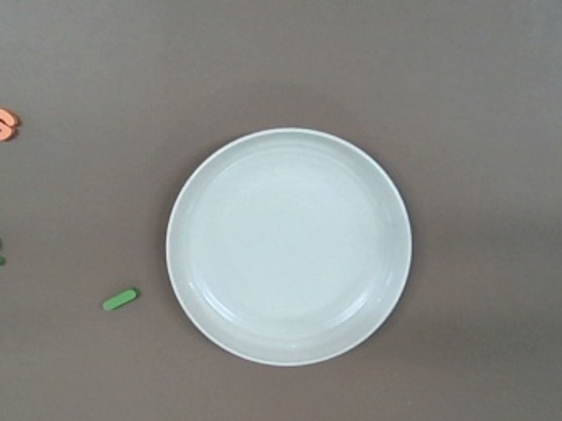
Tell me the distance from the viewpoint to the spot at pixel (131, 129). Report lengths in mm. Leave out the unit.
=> 510
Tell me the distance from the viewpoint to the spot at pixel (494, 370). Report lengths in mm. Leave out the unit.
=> 552
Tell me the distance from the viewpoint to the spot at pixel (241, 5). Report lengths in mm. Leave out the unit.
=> 495
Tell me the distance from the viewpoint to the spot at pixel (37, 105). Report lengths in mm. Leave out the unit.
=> 505
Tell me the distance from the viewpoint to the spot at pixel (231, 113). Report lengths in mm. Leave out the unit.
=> 510
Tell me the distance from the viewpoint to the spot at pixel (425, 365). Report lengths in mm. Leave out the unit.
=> 550
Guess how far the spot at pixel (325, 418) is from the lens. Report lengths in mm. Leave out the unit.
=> 558
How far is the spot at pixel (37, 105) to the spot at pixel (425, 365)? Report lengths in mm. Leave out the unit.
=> 396
